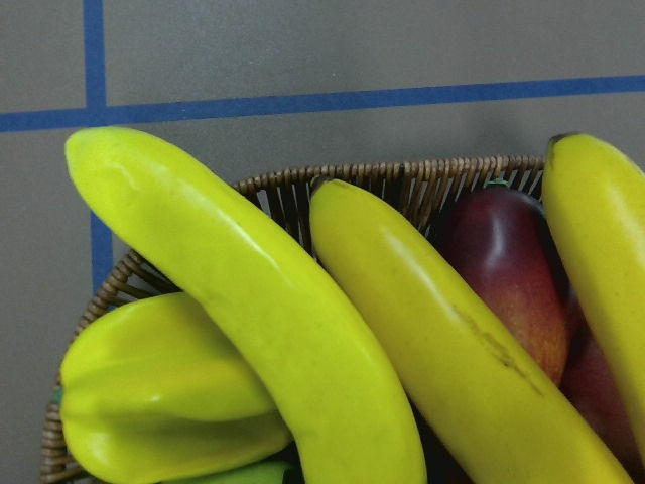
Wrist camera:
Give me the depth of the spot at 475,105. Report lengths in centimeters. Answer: About 27.2 cm
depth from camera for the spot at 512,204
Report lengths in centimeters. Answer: About 19.9 cm
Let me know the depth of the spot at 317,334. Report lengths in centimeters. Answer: About 13.4 cm
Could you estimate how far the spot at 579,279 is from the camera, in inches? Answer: About 6.8 in
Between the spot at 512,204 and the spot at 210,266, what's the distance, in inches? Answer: About 5.2 in
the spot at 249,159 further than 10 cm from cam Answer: Yes
